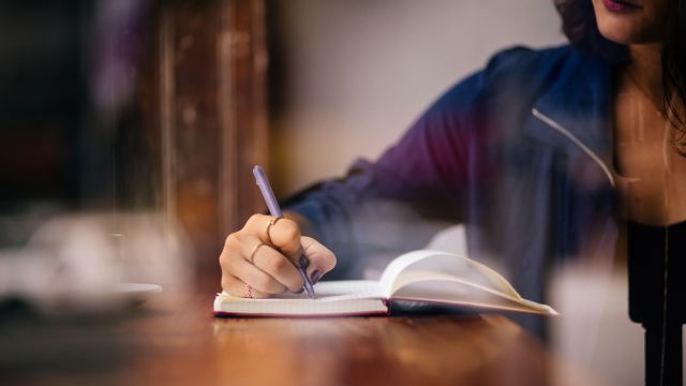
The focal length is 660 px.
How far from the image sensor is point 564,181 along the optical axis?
137 cm

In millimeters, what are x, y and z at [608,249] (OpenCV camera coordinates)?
(549, 117, 1359)

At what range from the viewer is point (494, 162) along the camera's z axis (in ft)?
4.72

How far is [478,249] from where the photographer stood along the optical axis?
1.45m

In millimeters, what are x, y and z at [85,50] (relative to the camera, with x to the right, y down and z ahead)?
(-564, -311, 1436)

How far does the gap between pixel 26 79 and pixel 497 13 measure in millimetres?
1032

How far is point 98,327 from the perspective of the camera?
63cm

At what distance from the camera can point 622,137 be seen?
1.38 metres

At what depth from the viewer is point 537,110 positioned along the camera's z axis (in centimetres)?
138

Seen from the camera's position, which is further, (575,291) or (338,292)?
(575,291)

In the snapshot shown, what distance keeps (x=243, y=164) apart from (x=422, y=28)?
19.3 inches

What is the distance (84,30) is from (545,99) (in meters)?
1.01

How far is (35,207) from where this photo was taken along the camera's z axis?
142 cm

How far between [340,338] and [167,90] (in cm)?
99

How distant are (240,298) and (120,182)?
32.4 inches

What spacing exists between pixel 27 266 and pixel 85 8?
0.59 m

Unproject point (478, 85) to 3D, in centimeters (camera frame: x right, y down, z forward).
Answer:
(30, -24, 145)

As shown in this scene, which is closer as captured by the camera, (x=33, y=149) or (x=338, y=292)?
(x=338, y=292)

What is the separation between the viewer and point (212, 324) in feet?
2.13

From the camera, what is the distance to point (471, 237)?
1.46 m

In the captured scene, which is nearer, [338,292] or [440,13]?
[338,292]
